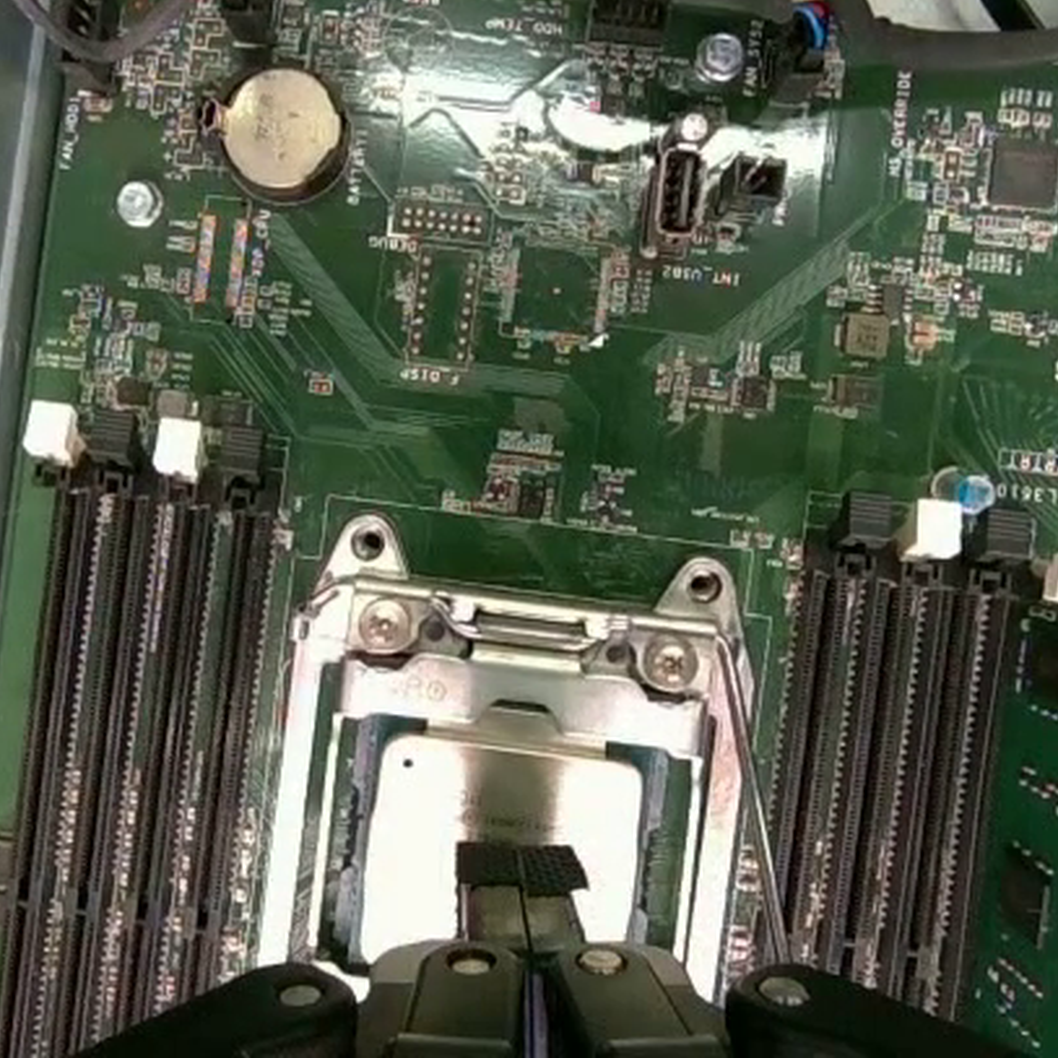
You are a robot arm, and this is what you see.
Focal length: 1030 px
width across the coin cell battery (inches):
0.8
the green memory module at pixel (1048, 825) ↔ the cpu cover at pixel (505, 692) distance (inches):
3.2
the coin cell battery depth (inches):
6.6
